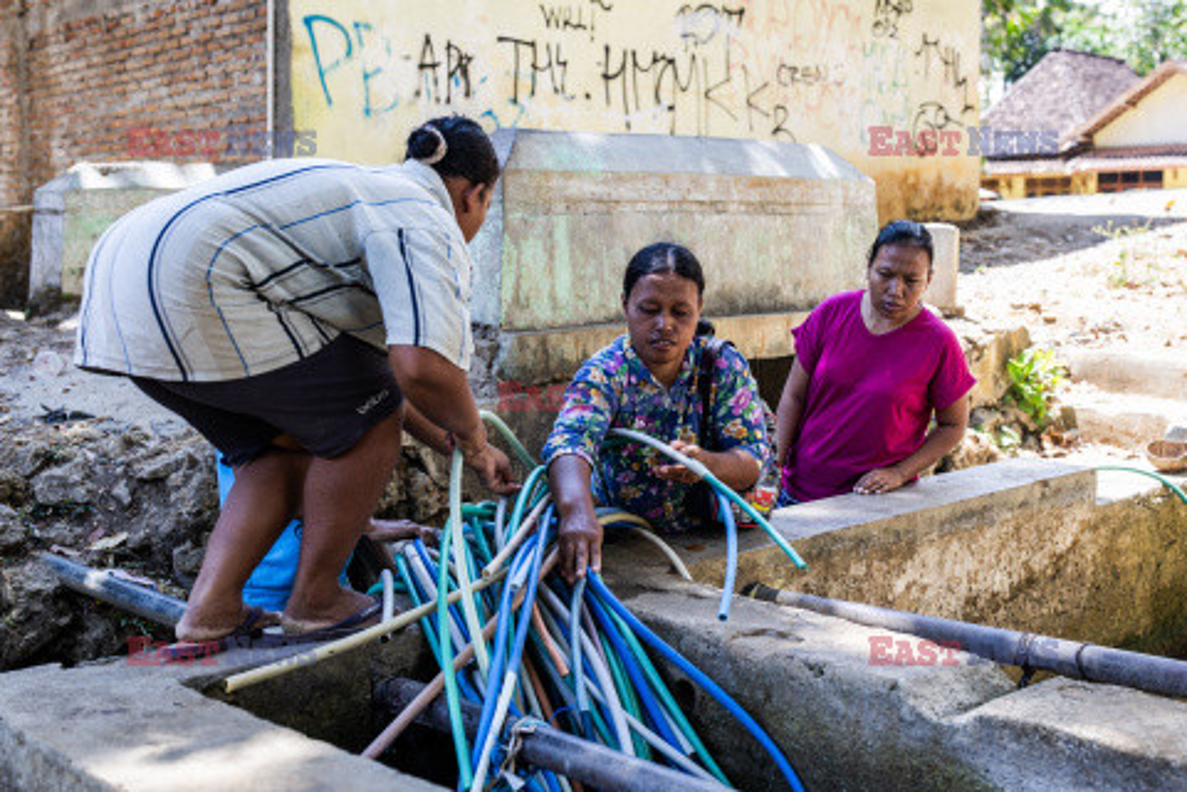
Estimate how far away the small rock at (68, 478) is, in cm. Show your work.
Opposite edges: (31, 485), (96, 486)
Real span ≈ 22.5 cm
Span in pixels = √((96 - 31)² + (486 - 485)²) = 65 px
Focal length ≈ 1160 px
Distance from the camera = focal length × real span / span in pixels = 1160 × 22.5 / 65 = 401.5 cm
